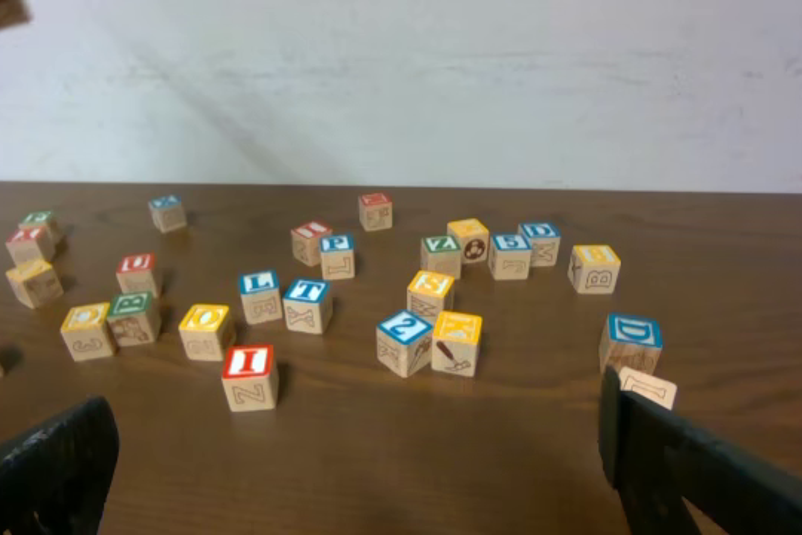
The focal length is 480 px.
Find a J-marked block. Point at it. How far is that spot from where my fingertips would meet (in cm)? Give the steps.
Where the fingertips would meet: pixel (353, 442), depth: about 9.5 cm
J-marked block: pixel (208, 333), depth: about 34.1 cm
Forward = object depth - fingertip depth = 34.1 - 9.5 = 24.6 cm
Right of the fingertips: about -10.3 cm
Down from the fingertips: about 1.3 cm
Total distance = sqrt(forward^2 + right^2 + down^2) = sqrt(24.6^2 + (-10.3)^2 + 1.3^2) = 26.7 cm
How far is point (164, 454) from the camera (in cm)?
29.0
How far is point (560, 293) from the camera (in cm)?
40.7
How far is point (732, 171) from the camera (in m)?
0.542
